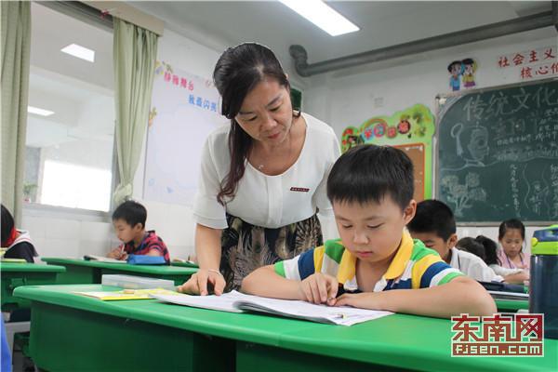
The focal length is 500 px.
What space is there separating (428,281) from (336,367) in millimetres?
476

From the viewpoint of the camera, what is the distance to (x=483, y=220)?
457cm

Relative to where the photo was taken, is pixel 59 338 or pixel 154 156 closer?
pixel 59 338

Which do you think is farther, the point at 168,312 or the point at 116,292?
the point at 116,292

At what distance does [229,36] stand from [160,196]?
73.8 inches

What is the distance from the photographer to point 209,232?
4.81 feet

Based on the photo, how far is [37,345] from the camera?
1.06 metres

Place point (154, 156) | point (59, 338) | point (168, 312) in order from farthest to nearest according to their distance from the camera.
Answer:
point (154, 156) → point (59, 338) → point (168, 312)

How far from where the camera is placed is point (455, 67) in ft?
16.1

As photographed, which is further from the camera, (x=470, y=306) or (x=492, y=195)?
(x=492, y=195)

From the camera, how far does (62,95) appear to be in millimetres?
3863

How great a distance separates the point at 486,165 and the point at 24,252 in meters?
3.84

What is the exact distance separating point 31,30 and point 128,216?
154cm

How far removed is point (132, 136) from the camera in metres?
4.09

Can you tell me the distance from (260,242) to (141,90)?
301 centimetres

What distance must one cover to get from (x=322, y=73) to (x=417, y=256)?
4.77 metres

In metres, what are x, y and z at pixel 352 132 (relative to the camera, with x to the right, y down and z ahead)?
(0.82, -0.60, 5.55)

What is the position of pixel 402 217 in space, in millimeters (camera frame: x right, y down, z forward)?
(274, 69, 1106)

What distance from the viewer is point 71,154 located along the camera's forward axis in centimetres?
391

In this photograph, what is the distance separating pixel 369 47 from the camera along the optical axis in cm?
546

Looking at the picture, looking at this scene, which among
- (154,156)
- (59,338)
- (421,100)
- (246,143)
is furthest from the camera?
(421,100)

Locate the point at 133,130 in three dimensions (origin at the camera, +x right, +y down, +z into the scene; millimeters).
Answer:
(-1197, -455, 4094)

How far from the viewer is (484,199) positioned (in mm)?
4574
